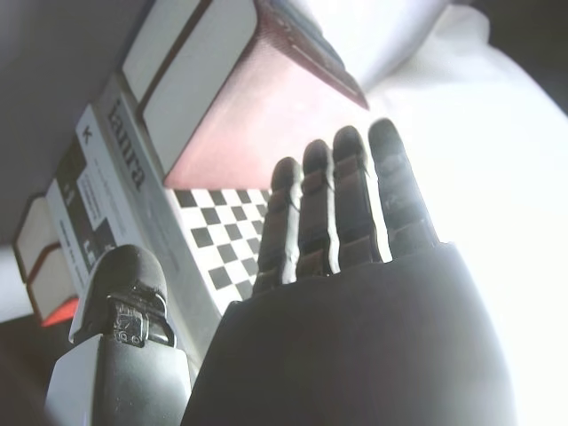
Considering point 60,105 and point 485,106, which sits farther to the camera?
point 485,106

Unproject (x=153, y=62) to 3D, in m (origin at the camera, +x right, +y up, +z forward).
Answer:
(-0.094, 0.103, 0.182)

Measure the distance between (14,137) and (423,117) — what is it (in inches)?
16.77

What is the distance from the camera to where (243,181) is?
24.1cm

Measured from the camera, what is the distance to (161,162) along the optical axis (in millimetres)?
182

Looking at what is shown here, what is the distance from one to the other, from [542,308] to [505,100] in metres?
0.235

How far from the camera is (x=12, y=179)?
0.262 m

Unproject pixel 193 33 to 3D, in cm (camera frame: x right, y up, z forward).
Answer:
(-6.1, 10.6, 16.0)

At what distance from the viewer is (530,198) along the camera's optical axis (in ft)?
1.047

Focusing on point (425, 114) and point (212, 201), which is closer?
point (212, 201)

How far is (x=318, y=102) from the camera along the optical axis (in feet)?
0.659

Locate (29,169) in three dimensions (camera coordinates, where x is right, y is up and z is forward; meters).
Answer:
(-0.249, 0.052, 0.260)

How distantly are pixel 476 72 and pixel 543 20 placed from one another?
0.318ft

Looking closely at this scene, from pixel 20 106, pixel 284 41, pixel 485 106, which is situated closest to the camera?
pixel 284 41

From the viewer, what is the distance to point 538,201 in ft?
1.033

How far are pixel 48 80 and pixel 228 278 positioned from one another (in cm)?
18.8

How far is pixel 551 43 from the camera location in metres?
0.325

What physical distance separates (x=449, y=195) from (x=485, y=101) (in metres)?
0.114

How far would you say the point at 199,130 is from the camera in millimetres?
163

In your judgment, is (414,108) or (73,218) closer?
(73,218)

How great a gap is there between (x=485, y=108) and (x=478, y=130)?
0.024 m

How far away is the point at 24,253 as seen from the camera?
0.331m

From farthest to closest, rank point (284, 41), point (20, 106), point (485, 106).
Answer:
1. point (485, 106)
2. point (20, 106)
3. point (284, 41)
